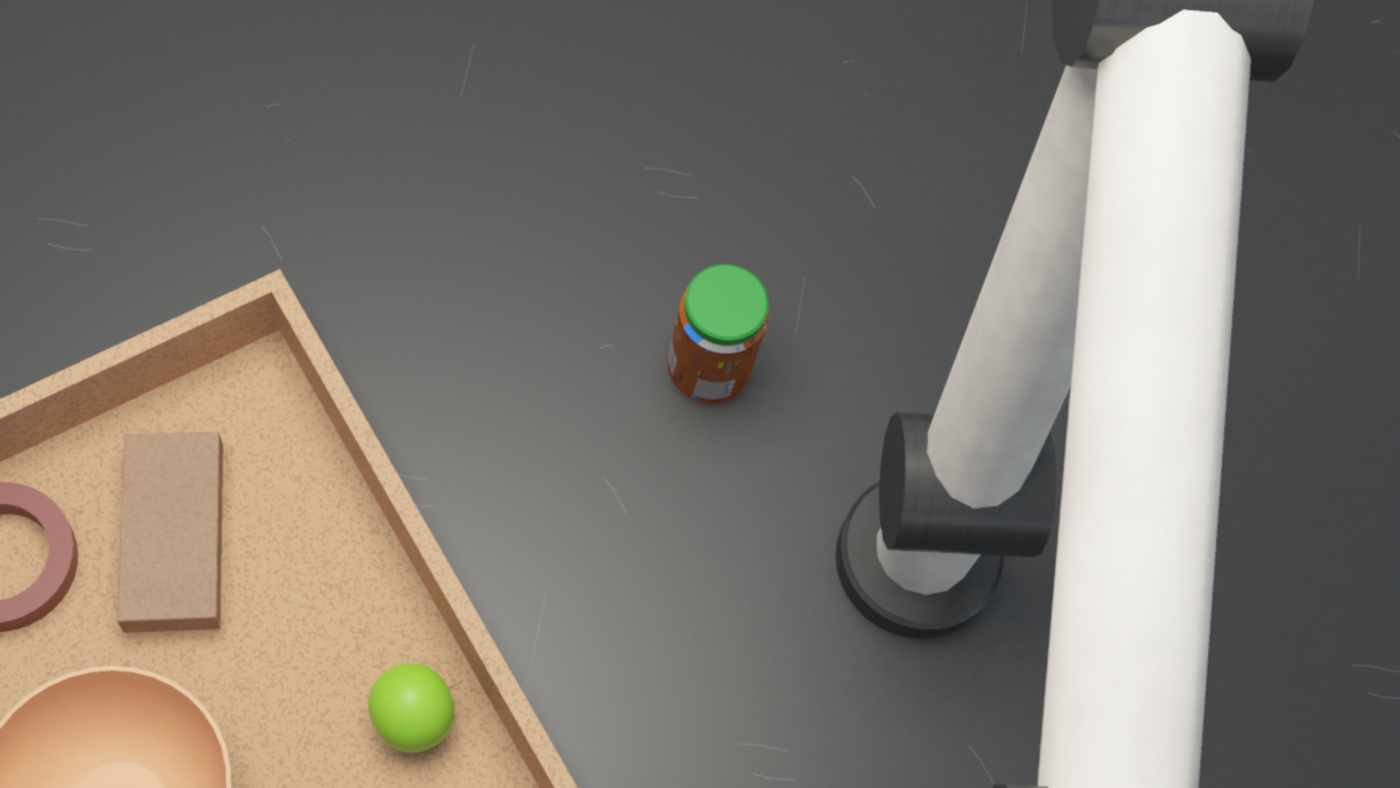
What depth would a depth sensor at the camera report for the jar at pixel 718,333?
Answer: 5.1 ft
distance from camera to the box at pixel 171,532?
Answer: 5.0 ft
depth of point 350,385
Answer: 5.4 ft
What distance separates point 247,42 from the camera?
Answer: 5.7 ft
Could you estimate how far point 995,295 is from the camera?
Answer: 4.1 ft
How far is point 1192,523 from where the picture was taken?
Answer: 3.2 ft
the depth at point 744,394?
Answer: 5.5 ft
please estimate depth for point 343,412
Answer: 5.1 ft
